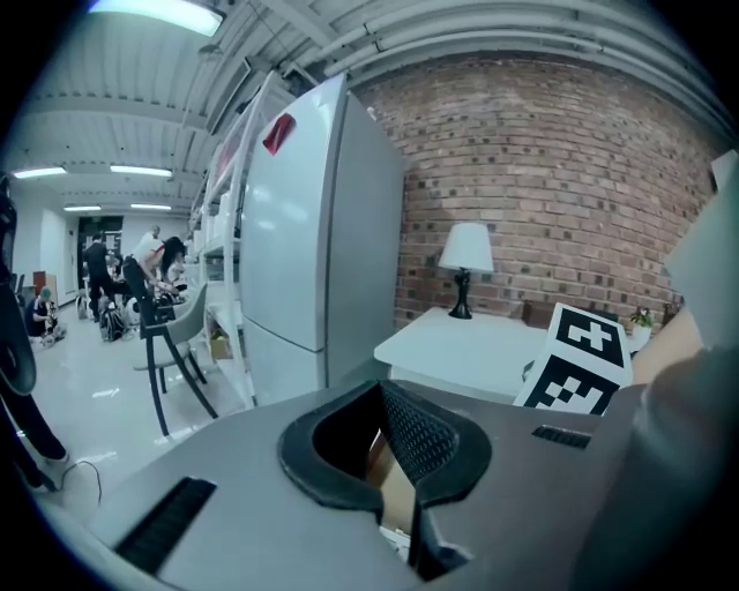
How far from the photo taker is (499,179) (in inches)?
24.18

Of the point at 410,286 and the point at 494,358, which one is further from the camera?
the point at 410,286

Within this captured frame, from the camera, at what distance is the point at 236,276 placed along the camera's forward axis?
1.27 metres

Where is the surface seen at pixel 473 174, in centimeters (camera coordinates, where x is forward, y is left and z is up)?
(67.1, -48.5, 57.5)

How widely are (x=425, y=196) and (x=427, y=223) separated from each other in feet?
0.48

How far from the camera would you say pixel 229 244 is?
60.4cm

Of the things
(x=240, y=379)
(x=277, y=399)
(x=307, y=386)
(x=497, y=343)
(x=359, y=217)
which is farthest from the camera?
(x=240, y=379)

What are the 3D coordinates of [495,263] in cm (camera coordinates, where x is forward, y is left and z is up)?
(67.9, -55.0, 13.7)

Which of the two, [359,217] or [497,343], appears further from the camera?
[359,217]

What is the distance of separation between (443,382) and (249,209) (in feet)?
2.73

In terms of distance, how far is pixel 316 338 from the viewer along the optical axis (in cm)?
43.1

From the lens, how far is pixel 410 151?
2.655 ft

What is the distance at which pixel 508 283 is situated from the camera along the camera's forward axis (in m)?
0.66

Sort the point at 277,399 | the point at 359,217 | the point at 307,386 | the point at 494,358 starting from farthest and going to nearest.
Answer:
the point at 277,399 → the point at 359,217 → the point at 307,386 → the point at 494,358

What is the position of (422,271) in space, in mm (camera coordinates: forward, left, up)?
(864, -251, 115)

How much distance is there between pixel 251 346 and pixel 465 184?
1.23 metres

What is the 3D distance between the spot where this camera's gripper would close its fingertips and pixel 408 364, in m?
0.22

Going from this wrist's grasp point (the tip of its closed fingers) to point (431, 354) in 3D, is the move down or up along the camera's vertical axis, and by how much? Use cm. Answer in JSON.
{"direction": "down", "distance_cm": 7.5}

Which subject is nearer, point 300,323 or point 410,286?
point 300,323

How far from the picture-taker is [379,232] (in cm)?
65.4

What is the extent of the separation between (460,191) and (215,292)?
1741 mm

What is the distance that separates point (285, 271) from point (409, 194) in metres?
0.76

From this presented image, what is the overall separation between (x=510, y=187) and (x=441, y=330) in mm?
734

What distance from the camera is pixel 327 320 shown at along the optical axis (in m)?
0.47

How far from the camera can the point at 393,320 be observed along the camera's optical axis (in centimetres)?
91.4

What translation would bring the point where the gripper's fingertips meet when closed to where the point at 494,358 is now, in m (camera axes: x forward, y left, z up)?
(0.220, -0.264, -0.089)

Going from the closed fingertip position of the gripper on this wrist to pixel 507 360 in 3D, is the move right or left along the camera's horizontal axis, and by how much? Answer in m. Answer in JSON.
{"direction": "right", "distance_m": 0.288}
